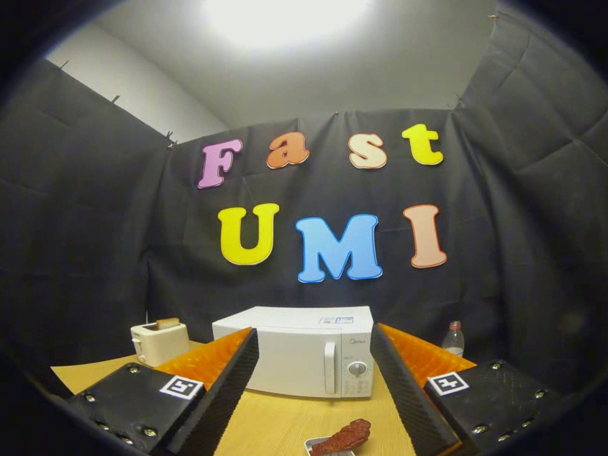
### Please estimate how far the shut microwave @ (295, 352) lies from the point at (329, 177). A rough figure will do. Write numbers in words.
eighty-four centimetres

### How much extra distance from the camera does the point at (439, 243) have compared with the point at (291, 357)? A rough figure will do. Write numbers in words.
forty centimetres

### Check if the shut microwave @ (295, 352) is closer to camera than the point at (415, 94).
yes

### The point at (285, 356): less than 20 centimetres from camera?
no

